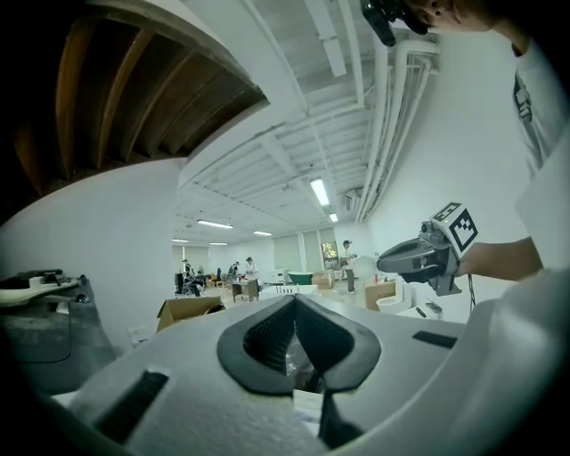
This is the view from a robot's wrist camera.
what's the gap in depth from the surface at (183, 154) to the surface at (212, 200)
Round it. Estimated 1.2m.
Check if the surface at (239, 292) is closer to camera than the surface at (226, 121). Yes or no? no
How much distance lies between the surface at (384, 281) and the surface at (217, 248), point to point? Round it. They're about 5.7m apart.
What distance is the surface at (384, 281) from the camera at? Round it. Roughly 2.3m.
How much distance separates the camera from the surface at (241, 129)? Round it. Around 1.1m.
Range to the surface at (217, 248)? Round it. Roughly 5.2m.
